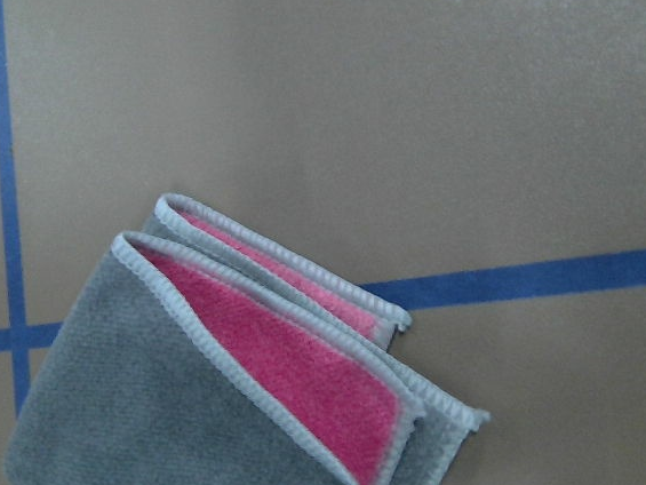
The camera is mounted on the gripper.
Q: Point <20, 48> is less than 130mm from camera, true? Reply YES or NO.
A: NO
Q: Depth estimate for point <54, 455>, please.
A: 197mm
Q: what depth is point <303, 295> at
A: 175mm
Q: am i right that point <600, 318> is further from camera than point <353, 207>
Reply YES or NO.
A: NO
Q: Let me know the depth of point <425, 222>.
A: 169mm
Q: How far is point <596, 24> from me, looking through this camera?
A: 154mm
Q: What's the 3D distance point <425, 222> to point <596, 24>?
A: 75mm
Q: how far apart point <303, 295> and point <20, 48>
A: 183mm
